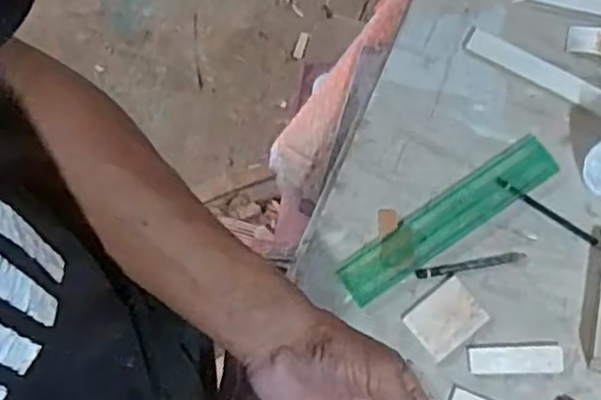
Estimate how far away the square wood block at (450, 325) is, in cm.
69.9
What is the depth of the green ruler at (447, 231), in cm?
72.1
